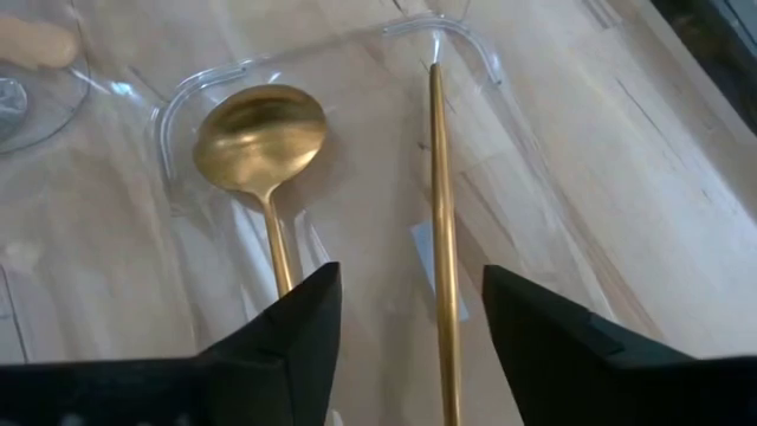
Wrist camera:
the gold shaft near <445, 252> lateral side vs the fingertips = right
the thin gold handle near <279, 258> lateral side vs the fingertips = left
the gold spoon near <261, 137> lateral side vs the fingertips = left
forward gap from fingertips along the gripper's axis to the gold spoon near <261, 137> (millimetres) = 46
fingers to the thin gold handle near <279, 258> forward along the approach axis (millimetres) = 28
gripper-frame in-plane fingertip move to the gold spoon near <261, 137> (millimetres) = left by 57 / up by 32
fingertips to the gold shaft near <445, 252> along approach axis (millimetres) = 30
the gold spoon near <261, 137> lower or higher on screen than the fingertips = higher
